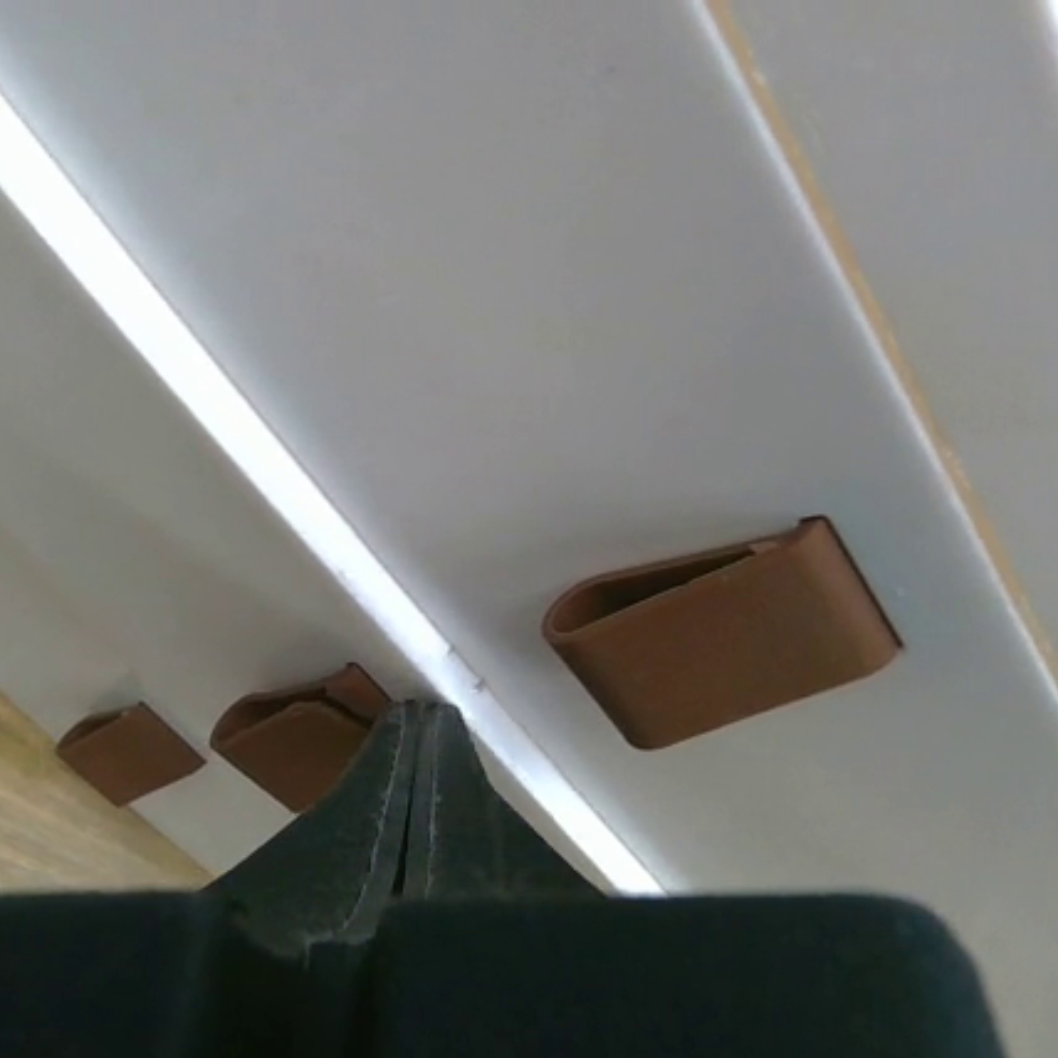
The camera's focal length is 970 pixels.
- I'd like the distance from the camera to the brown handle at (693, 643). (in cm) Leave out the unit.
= 11.2
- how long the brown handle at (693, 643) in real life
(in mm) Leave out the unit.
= 35
